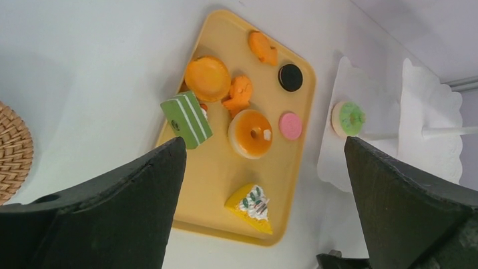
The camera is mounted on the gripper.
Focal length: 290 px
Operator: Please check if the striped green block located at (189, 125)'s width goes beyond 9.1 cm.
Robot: No.
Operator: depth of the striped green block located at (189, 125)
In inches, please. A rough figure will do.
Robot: 13 in.
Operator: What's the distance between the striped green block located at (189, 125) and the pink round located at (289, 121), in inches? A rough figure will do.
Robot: 7 in.
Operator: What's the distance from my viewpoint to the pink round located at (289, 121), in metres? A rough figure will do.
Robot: 0.47 m.
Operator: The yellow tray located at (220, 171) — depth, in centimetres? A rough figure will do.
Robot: 39 cm.
